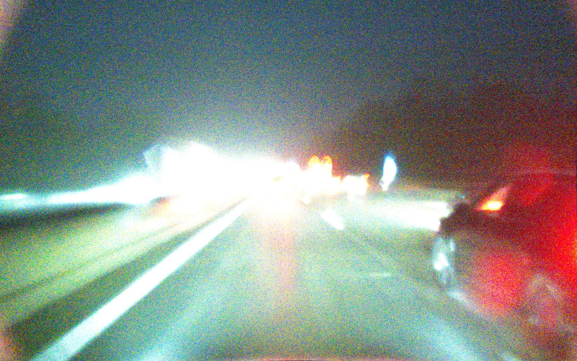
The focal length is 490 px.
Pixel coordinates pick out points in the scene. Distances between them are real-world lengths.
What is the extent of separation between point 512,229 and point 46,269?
5351 mm

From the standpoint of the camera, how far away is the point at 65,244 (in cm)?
658

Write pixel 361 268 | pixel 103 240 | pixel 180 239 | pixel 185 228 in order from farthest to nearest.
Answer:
pixel 185 228 > pixel 180 239 > pixel 361 268 > pixel 103 240

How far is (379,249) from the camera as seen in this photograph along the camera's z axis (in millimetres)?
10548

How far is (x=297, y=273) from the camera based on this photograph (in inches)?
314

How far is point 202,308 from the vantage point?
19.2 feet

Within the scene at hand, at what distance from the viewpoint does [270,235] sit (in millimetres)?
13183

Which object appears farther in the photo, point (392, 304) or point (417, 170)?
point (417, 170)

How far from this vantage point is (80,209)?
1226 centimetres

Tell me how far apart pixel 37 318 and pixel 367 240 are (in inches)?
328

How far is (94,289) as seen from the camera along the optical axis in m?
6.70

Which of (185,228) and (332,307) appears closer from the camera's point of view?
(332,307)

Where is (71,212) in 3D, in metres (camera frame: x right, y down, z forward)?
(-5.41, 0.80, 11.82)

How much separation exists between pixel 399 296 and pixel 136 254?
17.0ft

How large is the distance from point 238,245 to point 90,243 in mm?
4143

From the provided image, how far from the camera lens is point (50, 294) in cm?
579

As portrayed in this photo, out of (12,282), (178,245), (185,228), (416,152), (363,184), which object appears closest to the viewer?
(12,282)

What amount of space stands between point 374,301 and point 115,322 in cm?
309

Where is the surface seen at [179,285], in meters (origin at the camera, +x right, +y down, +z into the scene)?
(-1.63, 1.47, 6.94)

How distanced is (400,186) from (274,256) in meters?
57.6

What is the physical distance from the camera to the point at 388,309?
5.87m

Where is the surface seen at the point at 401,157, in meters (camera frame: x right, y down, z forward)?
(14.56, -2.61, 65.40)
